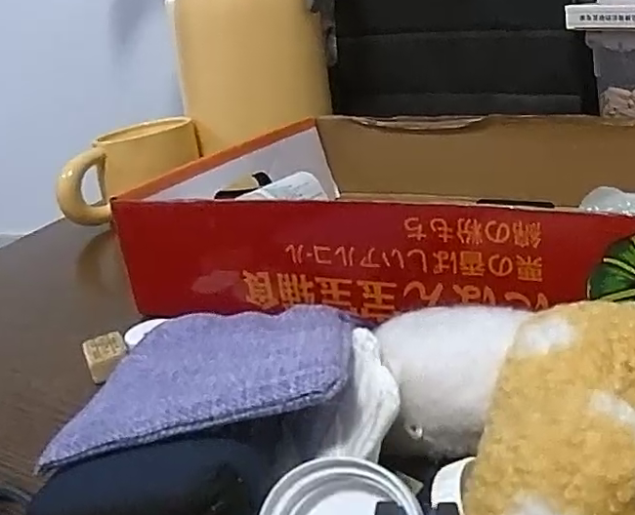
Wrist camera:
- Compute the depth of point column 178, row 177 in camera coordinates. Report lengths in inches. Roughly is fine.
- 17 inches
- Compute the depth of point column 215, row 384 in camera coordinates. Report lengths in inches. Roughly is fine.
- 8 inches
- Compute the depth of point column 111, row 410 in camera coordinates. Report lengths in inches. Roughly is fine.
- 8 inches
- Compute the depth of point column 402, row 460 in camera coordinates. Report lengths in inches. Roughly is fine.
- 9 inches
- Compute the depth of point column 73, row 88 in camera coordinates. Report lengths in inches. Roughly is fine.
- 44 inches
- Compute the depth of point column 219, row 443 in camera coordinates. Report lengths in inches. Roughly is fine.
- 7 inches
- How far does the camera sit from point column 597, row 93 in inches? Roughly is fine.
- 24 inches
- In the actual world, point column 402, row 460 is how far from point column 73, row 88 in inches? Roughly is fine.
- 41 inches
